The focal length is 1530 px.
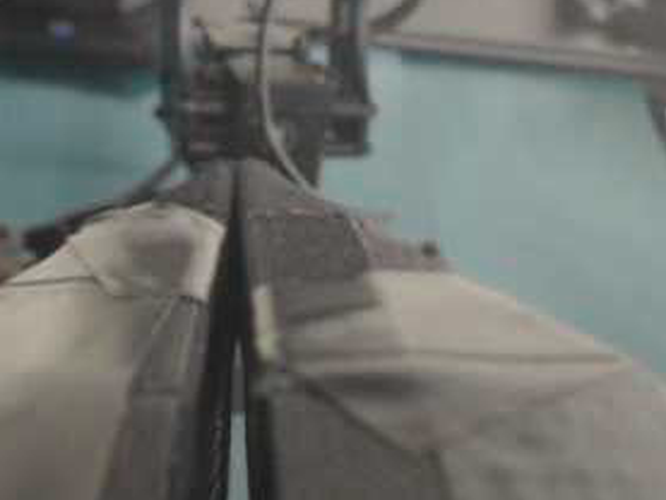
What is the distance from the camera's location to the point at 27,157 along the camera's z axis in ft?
2.13

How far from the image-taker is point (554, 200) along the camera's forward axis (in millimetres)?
698

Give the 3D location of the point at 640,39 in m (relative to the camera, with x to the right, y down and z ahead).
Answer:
(0.168, -0.115, 0.837)

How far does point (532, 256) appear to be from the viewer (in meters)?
0.66

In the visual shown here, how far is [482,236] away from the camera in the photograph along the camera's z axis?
26.27 inches

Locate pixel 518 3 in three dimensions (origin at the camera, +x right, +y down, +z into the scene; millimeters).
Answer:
(102, -136, 844)

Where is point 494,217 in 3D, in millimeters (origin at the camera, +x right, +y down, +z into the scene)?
(71, -14, 679)

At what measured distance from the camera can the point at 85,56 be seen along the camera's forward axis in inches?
28.00

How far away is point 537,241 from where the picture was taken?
0.67 m

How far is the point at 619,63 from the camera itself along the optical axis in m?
0.80

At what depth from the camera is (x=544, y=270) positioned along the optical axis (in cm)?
65.6

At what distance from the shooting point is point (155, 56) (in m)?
0.72
